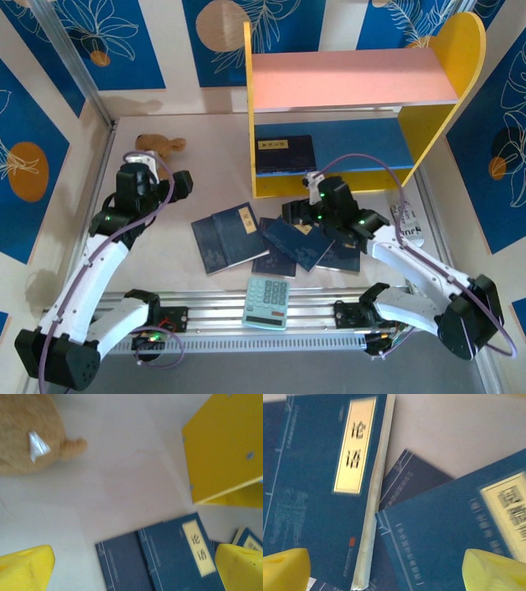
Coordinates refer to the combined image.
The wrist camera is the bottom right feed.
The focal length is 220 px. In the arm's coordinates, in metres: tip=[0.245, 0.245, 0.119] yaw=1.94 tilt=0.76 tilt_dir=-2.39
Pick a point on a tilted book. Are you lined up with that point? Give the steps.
Tilted book: at (475, 532)
Where the gripper would land if it went straight down: (423, 547)
Gap right in the picture ≈ 0.038 m
Gap up in the picture ≈ 0.012 m
Picture right, in the arm's axes = (cos(yaw), sin(yaw)) = (cos(1.94), sin(1.94)) = (-0.361, 0.933)
Picture up, in the arm's axes = (-sin(yaw), cos(yaw)) = (-0.933, -0.361)
Move = gap right × picture right + gap up × picture up = 0.038 × (-0.361, 0.933) + 0.012 × (-0.933, -0.361) = (-0.025, 0.031) m
New position = tip + move = (0.245, 0.245) + (-0.025, 0.031) = (0.220, 0.276) m
Length of the move = √((-0.025)² + 0.031²) = 0.040 m
Lined up (within 0.02 m)? 0.040 ≥ 0.02, so no
